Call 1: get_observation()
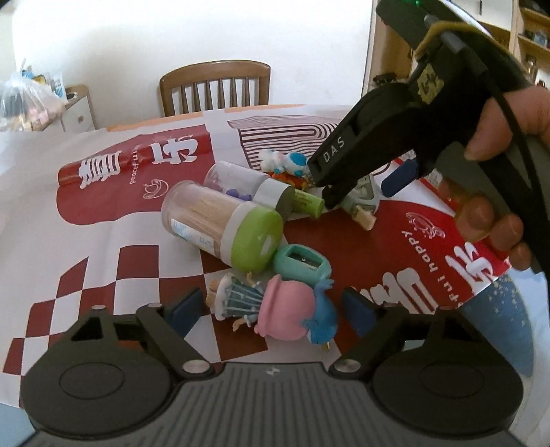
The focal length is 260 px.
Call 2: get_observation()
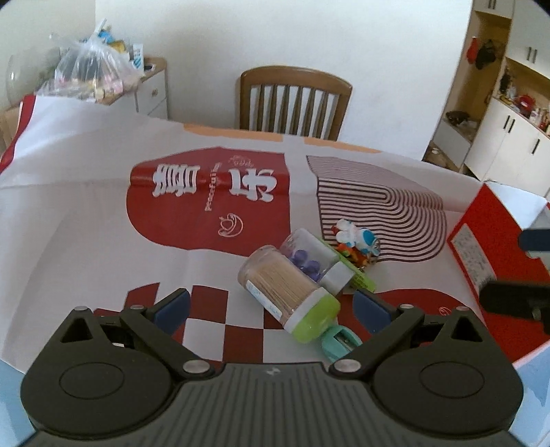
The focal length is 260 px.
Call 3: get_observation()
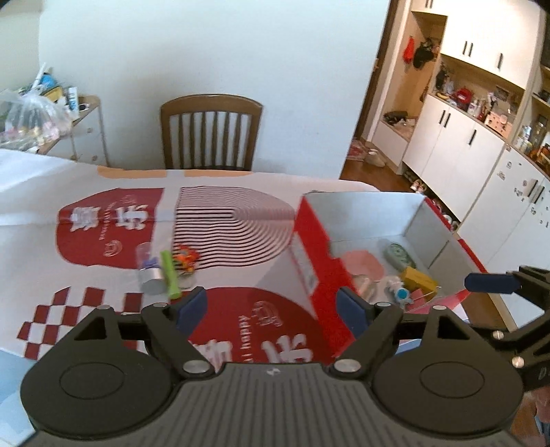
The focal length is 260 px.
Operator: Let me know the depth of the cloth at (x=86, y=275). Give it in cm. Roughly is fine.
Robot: 32 cm
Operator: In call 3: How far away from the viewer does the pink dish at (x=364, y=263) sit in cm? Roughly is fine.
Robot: 41 cm
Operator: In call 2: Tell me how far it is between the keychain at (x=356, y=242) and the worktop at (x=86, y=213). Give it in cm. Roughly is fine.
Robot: 32 cm
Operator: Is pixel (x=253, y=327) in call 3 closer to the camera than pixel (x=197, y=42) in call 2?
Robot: yes
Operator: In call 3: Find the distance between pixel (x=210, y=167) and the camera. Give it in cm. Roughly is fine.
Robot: 121 cm
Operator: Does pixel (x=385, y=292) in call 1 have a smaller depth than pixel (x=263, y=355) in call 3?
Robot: yes
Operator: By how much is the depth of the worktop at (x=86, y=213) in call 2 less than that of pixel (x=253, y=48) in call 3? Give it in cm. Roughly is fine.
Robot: 63 cm
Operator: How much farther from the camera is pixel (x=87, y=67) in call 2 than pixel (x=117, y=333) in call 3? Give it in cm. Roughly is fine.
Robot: 37 cm
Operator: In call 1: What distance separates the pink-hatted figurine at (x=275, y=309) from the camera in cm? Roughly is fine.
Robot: 12 cm
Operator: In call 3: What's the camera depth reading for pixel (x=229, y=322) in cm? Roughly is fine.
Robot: 32 cm
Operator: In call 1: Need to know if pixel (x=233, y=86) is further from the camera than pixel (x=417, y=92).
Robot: yes
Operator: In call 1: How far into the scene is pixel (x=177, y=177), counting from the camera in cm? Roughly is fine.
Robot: 26 cm
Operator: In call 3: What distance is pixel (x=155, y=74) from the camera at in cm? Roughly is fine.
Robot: 88 cm
